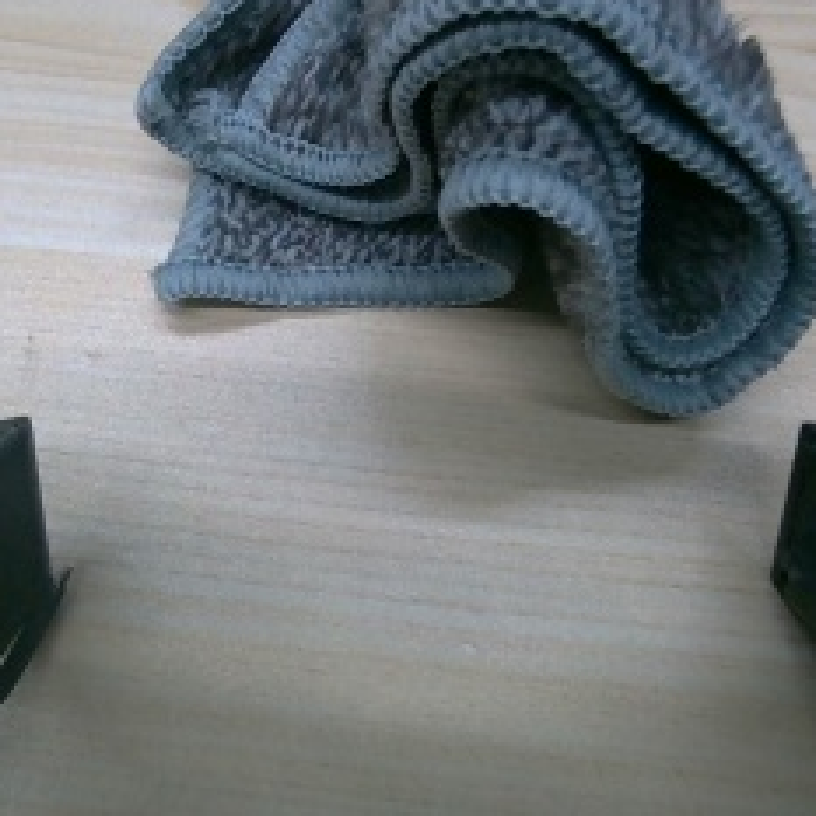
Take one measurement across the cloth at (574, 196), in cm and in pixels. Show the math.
Physical size ≈ 8.4 cm
Edges: (190, 196), (814, 196)
Size in the image = 814 − 190 = 624 px
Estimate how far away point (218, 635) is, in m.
0.094
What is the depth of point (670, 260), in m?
0.098
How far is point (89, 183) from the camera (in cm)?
12.8
